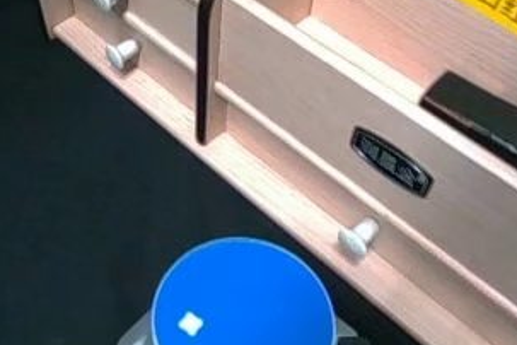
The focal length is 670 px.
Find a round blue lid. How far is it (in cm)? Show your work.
Location: (244, 327)
Edge pixels: (152, 323), (335, 323)
Apparent size = 335 - 152 = 183 px
Physical size ≈ 5.4 cm
Depth = focal length × physical size / apparent size = 670 × 5.4 / 183 = 19.8 cm
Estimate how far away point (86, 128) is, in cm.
31.1
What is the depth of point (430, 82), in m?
0.257
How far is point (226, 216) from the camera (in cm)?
28.1
